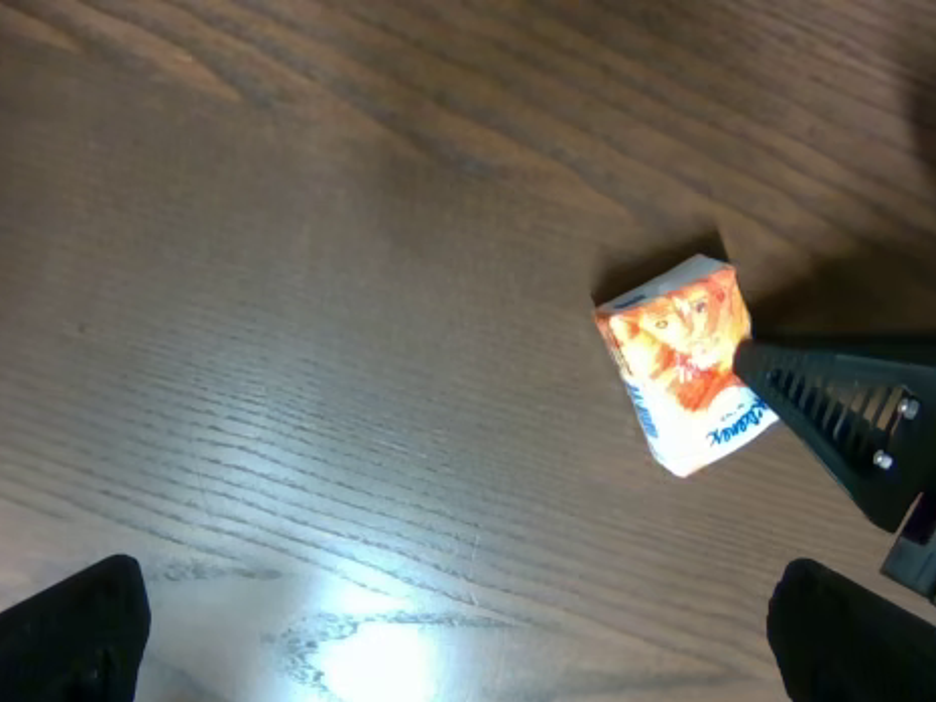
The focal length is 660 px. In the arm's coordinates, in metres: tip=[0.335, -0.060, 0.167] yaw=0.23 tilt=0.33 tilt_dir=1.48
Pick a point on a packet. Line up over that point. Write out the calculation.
Packet: pixel (676, 323)
Spot straight below the gripper: (407, 385)
Gap right in the image ≈ 0.099 m
Gap up in the image ≈ 0.029 m
Image right, in the arm's axes = (cos(yaw), sin(yaw)) = (cos(0.23), sin(0.23)) = (0.974, 0.228)
Image up, in the arm's axes = (-sin(yaw), cos(yaw)) = (-0.228, 0.974)
Move = gap right · image right + gap up · image up = 0.099 · (0.974, 0.228) + 0.029 · (-0.228, 0.974) = (0.090, 0.051) m
New position = tip + move = (0.335, -0.060) + (0.090, 0.051) = (0.425, -0.009) m
Length of the move = √(0.090² + 0.051²) = 0.103 m
Lined up to begin with (within 0.02 m)? 0.103 ≥ 0.02, so no
